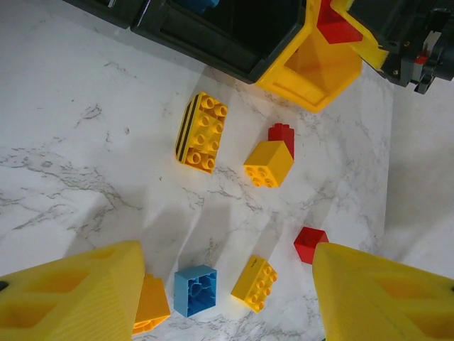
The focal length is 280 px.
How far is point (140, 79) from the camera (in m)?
0.212
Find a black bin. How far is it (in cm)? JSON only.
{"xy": [216, 40], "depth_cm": 21.1}
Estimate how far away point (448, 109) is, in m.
0.591
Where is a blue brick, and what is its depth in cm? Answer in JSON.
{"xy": [194, 293], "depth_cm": 23.9}
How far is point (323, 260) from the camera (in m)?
0.086
